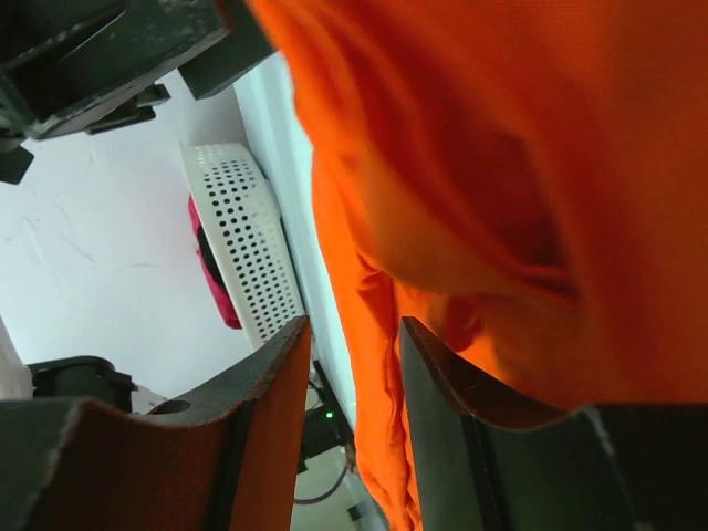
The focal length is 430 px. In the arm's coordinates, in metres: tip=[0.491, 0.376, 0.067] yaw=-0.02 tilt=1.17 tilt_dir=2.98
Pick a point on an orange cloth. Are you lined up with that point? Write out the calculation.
Orange cloth: at (510, 176)
Spot straight below the gripper: (421, 295)
Offset right in the image ~ 0.037 m
Offset up in the image ~ 0.072 m
Image right, in the arm's axes = (cos(yaw), sin(yaw)) = (cos(-0.02), sin(-0.02)) = (1.000, -0.020)
Image up, in the arm's axes = (-sin(yaw), cos(yaw)) = (0.020, 1.000)
Move = offset right * image right + offset up * image up = 0.037 * (1.000, -0.020) + 0.072 * (0.020, 1.000) = (0.038, 0.071) m
Target = tip + move = (0.491, 0.376) + (0.038, 0.071) = (0.529, 0.447) m
Distance to move = sqrt(0.038**2 + 0.071**2) = 0.081 m
Lined up (within 0.02 m)? 0.081 >= 0.02, so no
